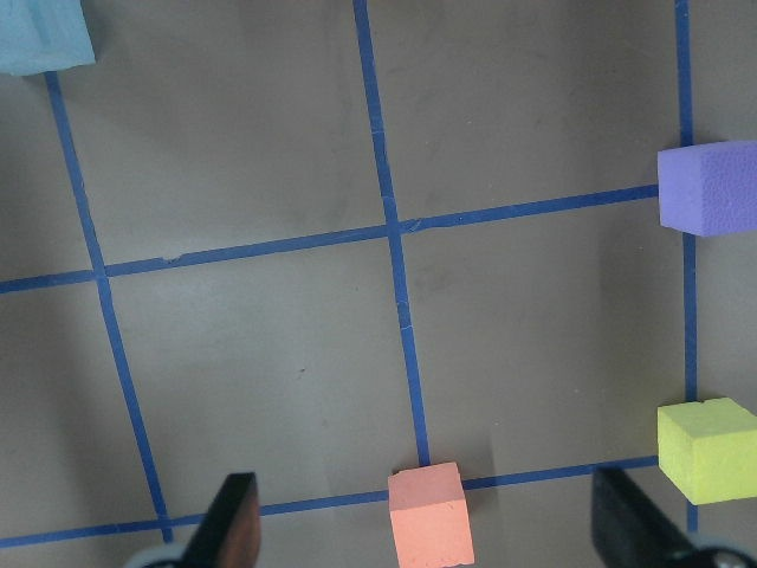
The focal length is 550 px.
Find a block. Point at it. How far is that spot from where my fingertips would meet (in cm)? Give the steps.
Where the fingertips would meet: at (421, 482), depth ≈ 16.0 cm
Block: at (427, 497), depth ≈ 44.3 cm
Ahead = object depth - fingertip depth = 44.3 - 16.0 = 28.3 cm
Right of the fingertips ≈ 2.6 cm
Down from the fingertips ≈ 11.4 cm
Straight-line distance = √(ahead² + right² + down²) = √(28.3² + 2.6² + 11.4²) = 30.6 cm
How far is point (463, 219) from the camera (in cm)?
44.3
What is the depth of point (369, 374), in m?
0.473
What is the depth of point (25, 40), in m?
0.357
